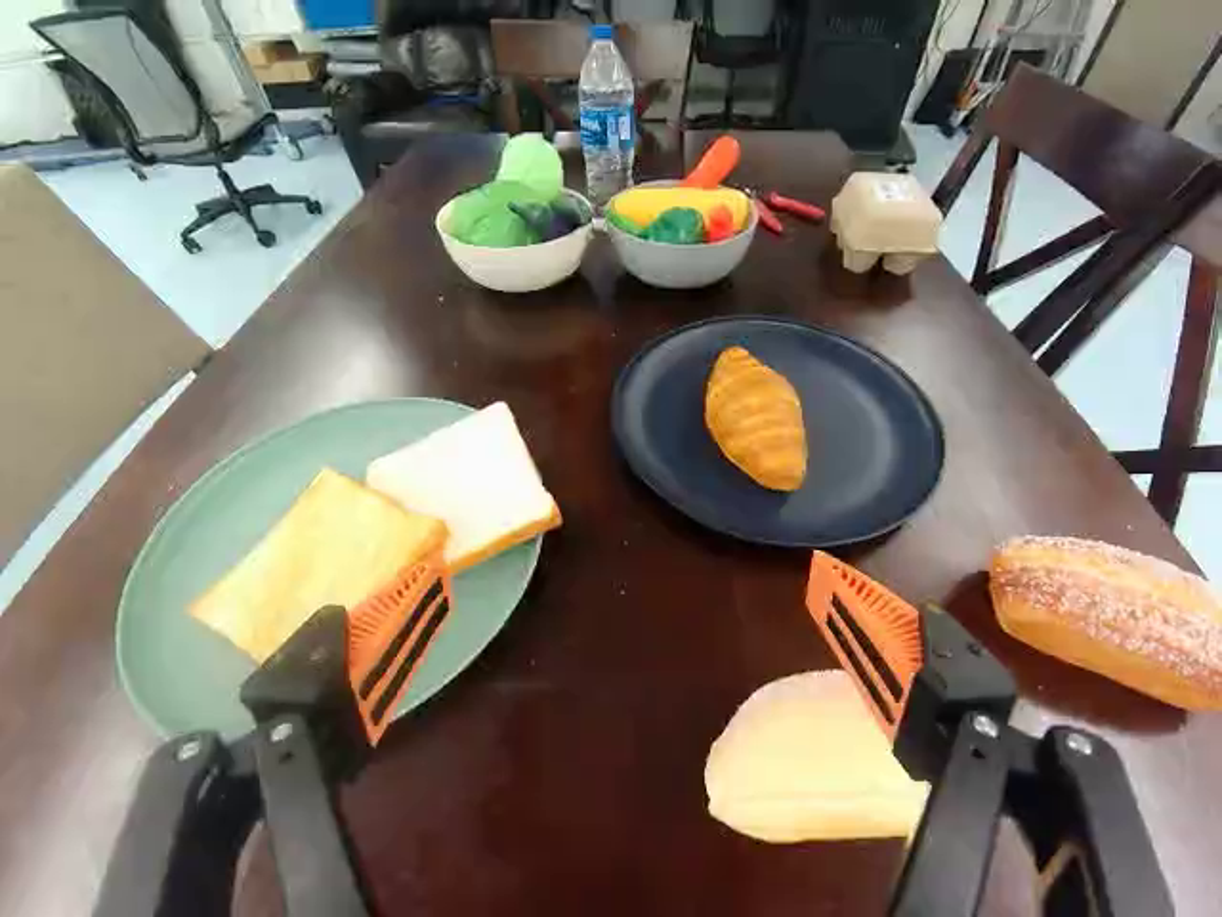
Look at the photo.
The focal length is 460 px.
Filling the blank in 'the sugared bread roll seen at [1117, 621] is to the ___ of the croissant seen at [760, 417]', which word makes it true, right or left?
(a) right
(b) left
Answer:
a
If this photo were flipped upside down, would the pale roll seen at [814, 768] appear above the sliced bread seen at [459, 478]?
(a) no
(b) yes
Answer:
b
Suppose the planner mirrors the frame horizontally. Which side, right or left, holds the navy plate seen at [867, 459]?
(a) left
(b) right
Answer:
a
Suppose a robot must pull the pale roll seen at [814, 768], not push it, so it ends up further off-centre in the image. Which side of the pale roll seen at [814, 768] should the gripper hold, right or left?
(a) left
(b) right
Answer:
b
If this photo were flipped left to right, would the croissant seen at [760, 417] appear to the right or left of the sliced bread seen at [459, 478]?
(a) left
(b) right
Answer:
a
If the robot shifts sideways to the camera's right, does it go away from or toward the sugared bread roll seen at [1117, 621]?
(a) toward
(b) away from
Answer:
a
